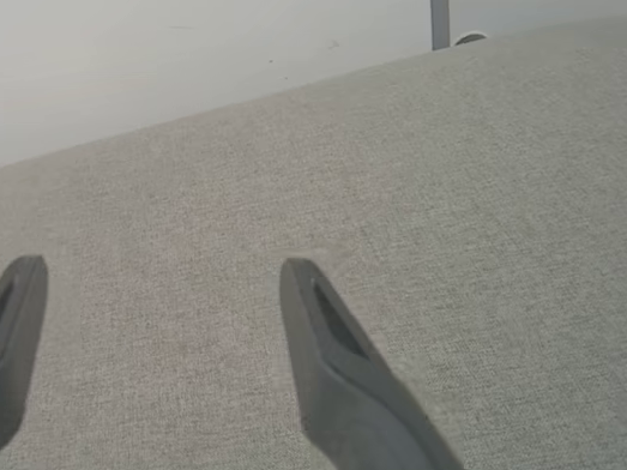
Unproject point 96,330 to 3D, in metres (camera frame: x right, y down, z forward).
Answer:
(-0.103, 0.048, 0.280)

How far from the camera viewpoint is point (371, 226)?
1.034 feet

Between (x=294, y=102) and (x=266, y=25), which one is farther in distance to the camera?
(x=266, y=25)

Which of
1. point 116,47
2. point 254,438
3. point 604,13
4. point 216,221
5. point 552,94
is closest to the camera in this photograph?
point 254,438

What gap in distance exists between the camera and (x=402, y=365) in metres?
0.254

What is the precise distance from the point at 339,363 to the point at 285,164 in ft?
0.934

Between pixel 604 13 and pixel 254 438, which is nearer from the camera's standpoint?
pixel 254 438

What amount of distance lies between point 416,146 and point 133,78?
351mm

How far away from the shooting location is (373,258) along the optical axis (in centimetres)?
29.8

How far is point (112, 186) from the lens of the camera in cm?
37.5

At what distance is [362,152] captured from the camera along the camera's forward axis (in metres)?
0.364

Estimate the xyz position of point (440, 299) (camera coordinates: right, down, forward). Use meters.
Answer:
(0.051, 0.026, 0.276)

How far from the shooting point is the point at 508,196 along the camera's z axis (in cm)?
32.2

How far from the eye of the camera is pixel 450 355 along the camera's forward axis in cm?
25.6

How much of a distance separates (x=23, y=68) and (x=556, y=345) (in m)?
0.528

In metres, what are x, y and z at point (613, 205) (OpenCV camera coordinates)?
(0.133, -0.015, 0.312)

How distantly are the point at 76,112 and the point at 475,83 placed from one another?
1.308 feet

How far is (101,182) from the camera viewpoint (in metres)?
0.384

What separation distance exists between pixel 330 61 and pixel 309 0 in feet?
0.236

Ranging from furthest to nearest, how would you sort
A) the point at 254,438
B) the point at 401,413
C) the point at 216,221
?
1. the point at 216,221
2. the point at 254,438
3. the point at 401,413

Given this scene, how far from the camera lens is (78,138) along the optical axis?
2.028ft

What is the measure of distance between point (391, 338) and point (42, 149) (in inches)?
19.61

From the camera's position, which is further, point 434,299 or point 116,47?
point 116,47
